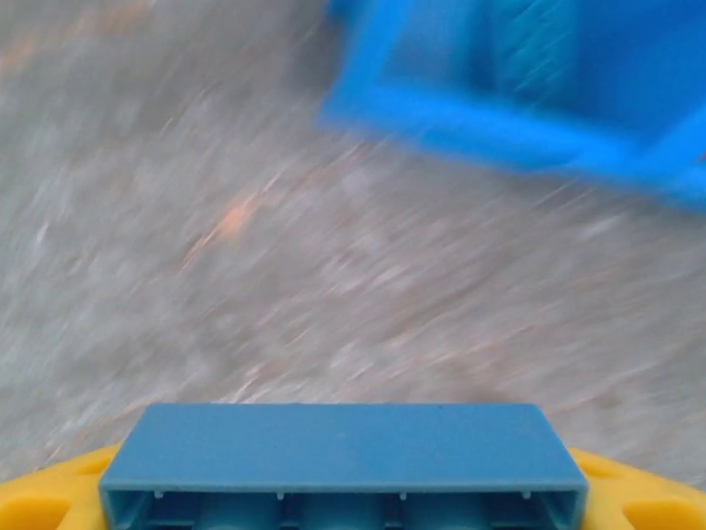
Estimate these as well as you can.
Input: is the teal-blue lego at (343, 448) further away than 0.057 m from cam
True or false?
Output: true
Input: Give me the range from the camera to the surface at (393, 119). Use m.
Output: 0.206 m
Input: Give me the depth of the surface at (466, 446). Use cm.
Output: 7.3 cm
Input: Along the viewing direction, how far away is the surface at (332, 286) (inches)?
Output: 10.1 in
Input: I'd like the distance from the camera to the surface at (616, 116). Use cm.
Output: 25.1 cm
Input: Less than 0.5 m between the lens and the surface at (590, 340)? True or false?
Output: true
